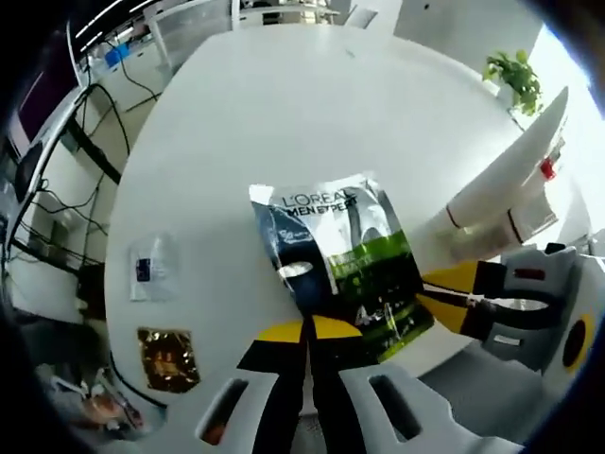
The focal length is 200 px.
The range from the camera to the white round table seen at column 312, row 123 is 218 millimetres.
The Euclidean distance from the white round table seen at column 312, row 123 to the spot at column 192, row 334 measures 250 millimetres.
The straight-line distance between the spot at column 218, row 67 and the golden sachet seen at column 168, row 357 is 504 millimetres.
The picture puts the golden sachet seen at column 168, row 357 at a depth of 114 millimetres.
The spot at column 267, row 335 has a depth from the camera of 82 millimetres.
